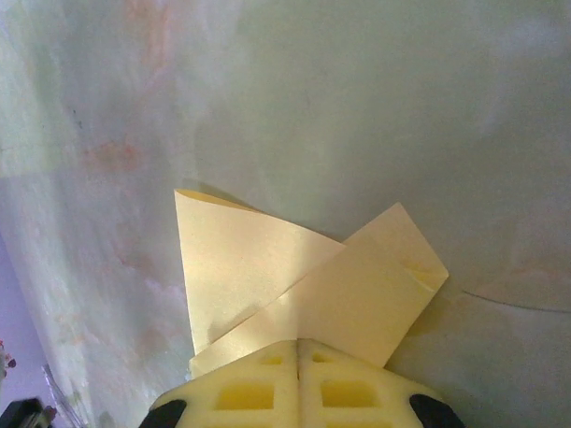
[request] I want to know how far the spot at [226, 84] is from the spot at [143, 260]. I need it in cm.
[reply] around 9.9 cm
[request] Find the depth of the spot at [149, 152]. I need it in cm.
[reply] around 12.6 cm
[request] 2 cm — is the spot at [566, 93] closer than that to the camera?
[reply] nope
[request] If I'm looking through this camera, how far away is the spot at [226, 84], in cm?
[reply] around 8.8 cm
[request] How far away does the spot at [188, 199] sit from the point where this was shot, in cm?
[reply] around 11.3 cm
[request] How far from the camera would you say the spot at [294, 290] is, in cm?
[reply] around 8.9 cm
[request] From the camera, how far is the spot at [143, 260], in cm?
[reply] around 15.8 cm
[request] What distance is the spot at [146, 393] from the camera at, in cm?
[reply] around 21.4 cm
